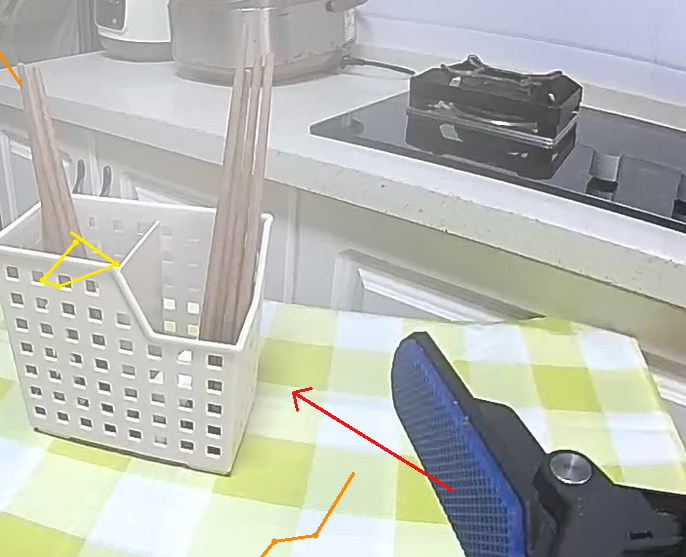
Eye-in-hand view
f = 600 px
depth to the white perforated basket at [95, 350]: 320 mm
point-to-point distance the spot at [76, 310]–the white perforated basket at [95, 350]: 28 mm
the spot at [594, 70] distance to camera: 977 mm
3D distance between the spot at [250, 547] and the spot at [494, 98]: 618 mm
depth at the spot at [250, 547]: 321 mm
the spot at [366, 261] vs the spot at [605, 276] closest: the spot at [605, 276]
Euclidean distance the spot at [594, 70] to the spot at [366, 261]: 626 mm
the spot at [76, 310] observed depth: 307 mm
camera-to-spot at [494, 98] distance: 743 mm
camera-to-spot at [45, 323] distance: 318 mm
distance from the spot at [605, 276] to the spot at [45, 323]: 455 mm
